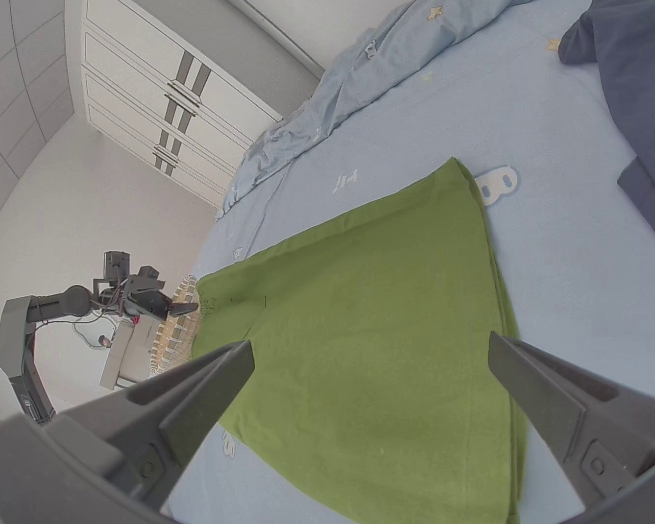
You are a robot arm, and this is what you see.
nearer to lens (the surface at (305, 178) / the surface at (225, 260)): The surface at (305, 178).
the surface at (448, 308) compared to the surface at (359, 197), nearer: The surface at (448, 308).
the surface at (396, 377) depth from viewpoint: 16.3 centimetres.
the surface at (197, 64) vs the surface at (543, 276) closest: The surface at (543, 276).
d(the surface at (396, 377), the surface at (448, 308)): 5.8 centimetres.
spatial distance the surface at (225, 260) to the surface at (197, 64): 111.1 centimetres.
